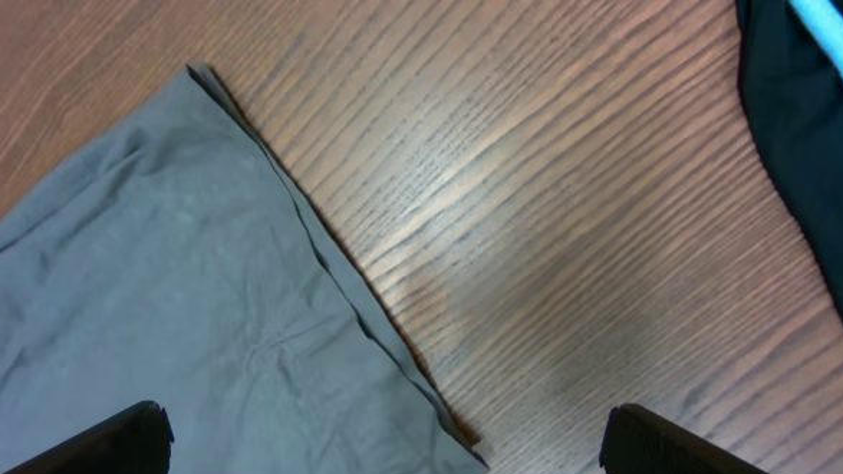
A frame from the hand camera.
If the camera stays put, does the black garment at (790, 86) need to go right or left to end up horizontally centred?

Left

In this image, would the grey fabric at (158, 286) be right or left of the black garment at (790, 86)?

Left

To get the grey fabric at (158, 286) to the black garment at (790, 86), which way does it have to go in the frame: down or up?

Up

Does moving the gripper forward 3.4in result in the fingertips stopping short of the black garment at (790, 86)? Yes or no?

Yes

